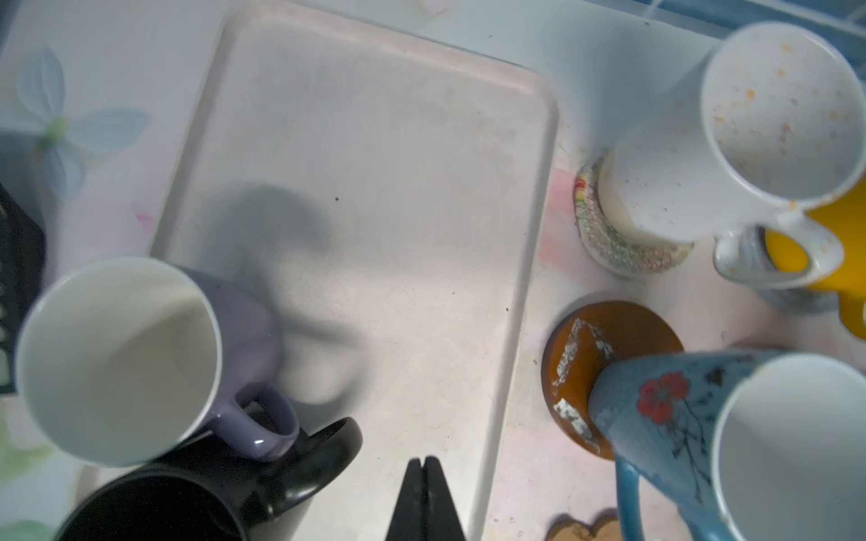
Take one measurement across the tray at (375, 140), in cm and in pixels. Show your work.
Actual size ≈ 28.1 cm
Opposite edges: (153, 245), (522, 315)
Apparent size = √((522 − 153)² + (315 − 245)²) = 376 px
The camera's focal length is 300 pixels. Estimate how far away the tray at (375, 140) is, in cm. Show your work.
Distance from the camera = focal length × actual size / apparent size = 300 × 28.1 / 376 = 22.4 cm
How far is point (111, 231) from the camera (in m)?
0.225
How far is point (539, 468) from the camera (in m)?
0.225
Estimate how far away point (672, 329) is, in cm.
24.1
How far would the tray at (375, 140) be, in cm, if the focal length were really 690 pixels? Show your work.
Distance from the camera = focal length × actual size / apparent size = 690 × 28.1 / 376 = 51.6 cm
